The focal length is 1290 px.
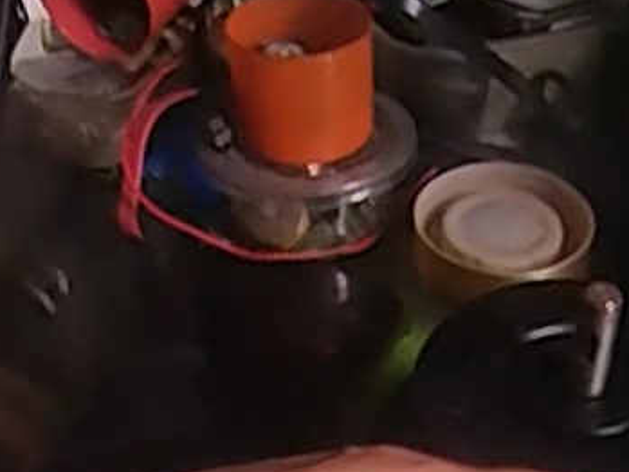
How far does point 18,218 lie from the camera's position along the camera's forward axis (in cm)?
50.9

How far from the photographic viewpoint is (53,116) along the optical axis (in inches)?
19.60

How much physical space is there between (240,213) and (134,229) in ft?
0.138

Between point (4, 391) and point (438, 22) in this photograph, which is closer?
point (4, 391)

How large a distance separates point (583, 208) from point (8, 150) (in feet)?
0.734

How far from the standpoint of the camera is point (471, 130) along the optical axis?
1.736 feet

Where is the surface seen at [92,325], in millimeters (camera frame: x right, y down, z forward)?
(-93, 37, 537)

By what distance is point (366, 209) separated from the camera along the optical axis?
0.483 m

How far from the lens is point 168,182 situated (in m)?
0.492

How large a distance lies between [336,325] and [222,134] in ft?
0.446

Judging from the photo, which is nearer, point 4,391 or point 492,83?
point 4,391

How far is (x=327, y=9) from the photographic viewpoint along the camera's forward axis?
0.479 m

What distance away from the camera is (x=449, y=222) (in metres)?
0.483

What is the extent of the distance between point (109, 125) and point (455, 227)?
5.40 inches

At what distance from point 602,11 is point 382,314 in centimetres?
16.2

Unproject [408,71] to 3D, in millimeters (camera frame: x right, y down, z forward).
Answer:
(36, -64, 498)

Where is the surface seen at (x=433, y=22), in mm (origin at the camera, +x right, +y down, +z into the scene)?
(48, -87, 525)

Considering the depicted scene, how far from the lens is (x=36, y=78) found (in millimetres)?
492

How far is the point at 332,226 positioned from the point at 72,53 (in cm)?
12.1

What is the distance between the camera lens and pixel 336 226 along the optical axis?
0.490 metres
